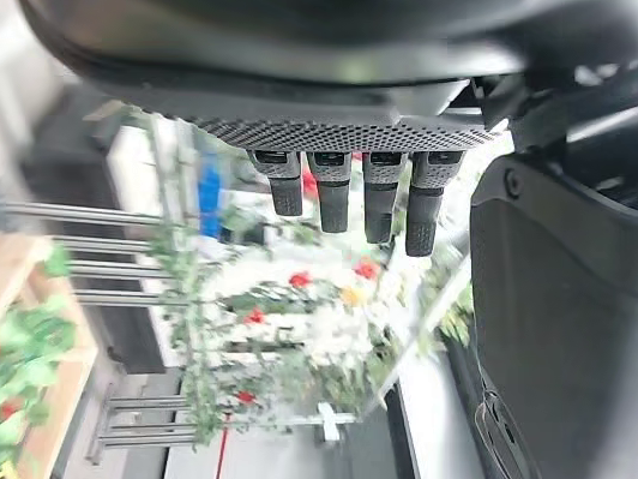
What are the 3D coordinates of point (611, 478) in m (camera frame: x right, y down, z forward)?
(0.055, 0.045, 0.061)

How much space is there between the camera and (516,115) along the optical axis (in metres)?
0.062

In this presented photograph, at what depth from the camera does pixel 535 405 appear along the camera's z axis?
0.072 meters

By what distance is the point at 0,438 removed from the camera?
45.3 cm

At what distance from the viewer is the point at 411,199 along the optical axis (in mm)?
158

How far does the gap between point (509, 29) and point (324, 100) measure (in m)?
0.028

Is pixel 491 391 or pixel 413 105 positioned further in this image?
pixel 491 391

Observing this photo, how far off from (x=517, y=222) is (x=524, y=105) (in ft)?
0.067

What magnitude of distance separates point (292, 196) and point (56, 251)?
0.531 metres

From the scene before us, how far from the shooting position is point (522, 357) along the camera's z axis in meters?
0.073

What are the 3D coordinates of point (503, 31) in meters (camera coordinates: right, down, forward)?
(0.024, -0.027, 0.047)

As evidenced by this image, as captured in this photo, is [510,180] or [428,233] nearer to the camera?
[510,180]

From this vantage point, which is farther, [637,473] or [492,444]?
[492,444]

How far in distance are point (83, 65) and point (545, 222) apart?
7.7 cm

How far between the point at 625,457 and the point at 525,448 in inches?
0.94

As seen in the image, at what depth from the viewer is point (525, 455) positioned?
0.079 metres

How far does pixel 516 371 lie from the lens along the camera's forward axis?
0.250 feet

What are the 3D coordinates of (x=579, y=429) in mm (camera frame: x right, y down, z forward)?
(49, 35, 62)

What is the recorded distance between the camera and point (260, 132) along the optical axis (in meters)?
0.089

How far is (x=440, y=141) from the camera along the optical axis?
0.083m

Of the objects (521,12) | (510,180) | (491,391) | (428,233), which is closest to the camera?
(521,12)

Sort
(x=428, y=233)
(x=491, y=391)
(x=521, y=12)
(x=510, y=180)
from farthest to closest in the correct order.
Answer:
(x=428, y=233), (x=491, y=391), (x=510, y=180), (x=521, y=12)
